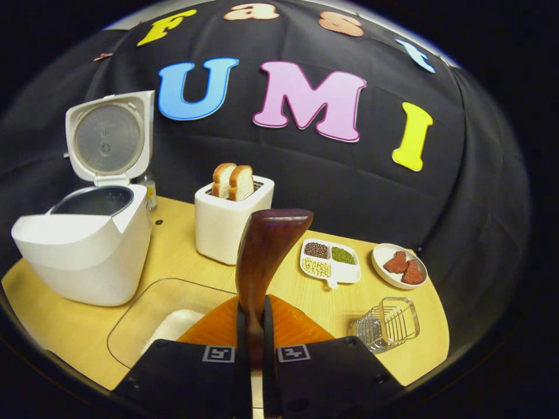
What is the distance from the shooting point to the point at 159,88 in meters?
0.464

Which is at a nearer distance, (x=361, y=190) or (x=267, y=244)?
(x=267, y=244)

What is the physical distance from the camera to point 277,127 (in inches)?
21.91

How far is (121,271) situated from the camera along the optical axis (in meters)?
0.181

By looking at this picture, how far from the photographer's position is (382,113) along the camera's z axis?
19.66 inches

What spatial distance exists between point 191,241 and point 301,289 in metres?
0.290

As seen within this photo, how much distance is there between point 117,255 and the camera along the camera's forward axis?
0.567 ft

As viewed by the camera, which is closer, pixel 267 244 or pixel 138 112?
pixel 267 244

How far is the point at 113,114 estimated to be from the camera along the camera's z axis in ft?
0.731

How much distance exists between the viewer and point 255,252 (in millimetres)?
87

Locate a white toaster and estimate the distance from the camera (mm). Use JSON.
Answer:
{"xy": [229, 224], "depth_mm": 330}

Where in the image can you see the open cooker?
(83,256)

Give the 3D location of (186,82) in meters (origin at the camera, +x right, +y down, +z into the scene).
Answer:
(-0.314, -0.542, 0.472)

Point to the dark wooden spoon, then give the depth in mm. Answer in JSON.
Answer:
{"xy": [271, 238], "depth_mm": 85}

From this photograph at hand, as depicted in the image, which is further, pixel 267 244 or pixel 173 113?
pixel 173 113

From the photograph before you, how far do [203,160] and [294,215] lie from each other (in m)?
0.629

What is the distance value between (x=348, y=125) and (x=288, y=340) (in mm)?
645

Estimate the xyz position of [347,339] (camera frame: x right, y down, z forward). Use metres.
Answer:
(0.036, 0.069, 0.065)

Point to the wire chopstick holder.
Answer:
[386, 326]

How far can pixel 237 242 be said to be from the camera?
1.148 feet

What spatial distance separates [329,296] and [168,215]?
517 mm
